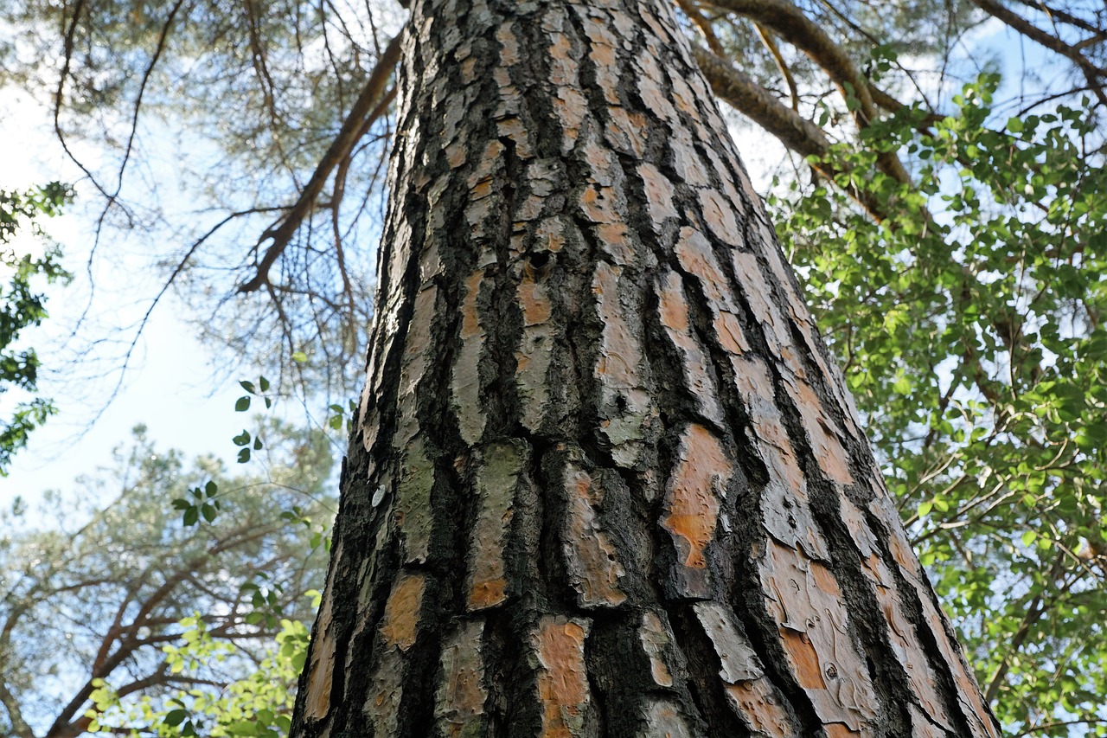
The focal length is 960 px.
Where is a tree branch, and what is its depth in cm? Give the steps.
Location: (327, 164)
Endpoints: (247, 291), (399, 34)
Apparent size = sqrt((399 - 247)**2 + (291 - 34)**2) = 299 px
Physical size ~ 60.0 cm
Depth = focal length * physical size / apparent size = 960 * 60.0 / 299 = 192.6 cm
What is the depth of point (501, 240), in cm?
56.5
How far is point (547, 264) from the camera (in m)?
0.540
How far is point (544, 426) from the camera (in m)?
0.459
